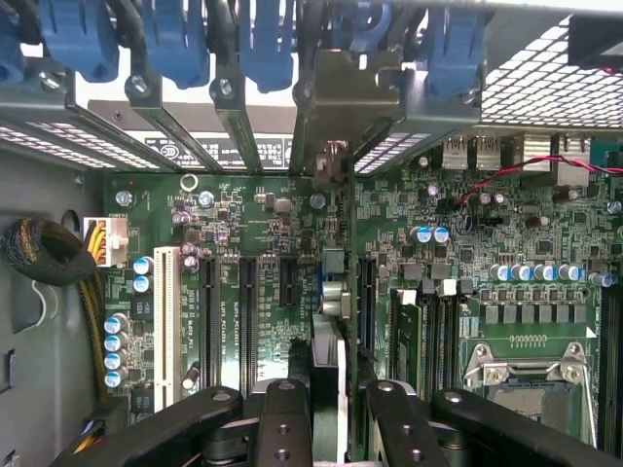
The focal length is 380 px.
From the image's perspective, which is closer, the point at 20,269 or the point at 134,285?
the point at 20,269

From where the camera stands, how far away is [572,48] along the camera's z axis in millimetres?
82

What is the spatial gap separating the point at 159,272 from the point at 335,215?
3.70 inches

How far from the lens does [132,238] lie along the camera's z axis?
197 mm

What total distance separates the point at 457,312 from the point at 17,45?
0.685 ft

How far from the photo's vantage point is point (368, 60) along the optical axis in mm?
91

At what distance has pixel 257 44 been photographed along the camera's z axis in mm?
81

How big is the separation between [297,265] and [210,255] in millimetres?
46

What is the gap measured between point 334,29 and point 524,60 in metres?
0.060

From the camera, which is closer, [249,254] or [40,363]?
[40,363]

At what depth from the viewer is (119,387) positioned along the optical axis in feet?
0.641

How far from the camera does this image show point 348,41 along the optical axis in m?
0.088

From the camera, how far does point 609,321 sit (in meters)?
0.218

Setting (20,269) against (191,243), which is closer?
(20,269)

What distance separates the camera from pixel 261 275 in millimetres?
203

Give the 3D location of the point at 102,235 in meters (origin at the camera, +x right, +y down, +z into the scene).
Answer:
(-0.095, -0.001, 0.173)

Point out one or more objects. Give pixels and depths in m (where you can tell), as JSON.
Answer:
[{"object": "gpu", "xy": [330, 293]}, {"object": "green motherboard", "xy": [244, 224], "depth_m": 0.202}, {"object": "CPU socket", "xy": [531, 374], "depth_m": 0.214}, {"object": "blue slot clips", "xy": [264, 40], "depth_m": 0.081}]

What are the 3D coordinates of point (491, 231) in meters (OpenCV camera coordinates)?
(0.100, -0.004, 0.212)
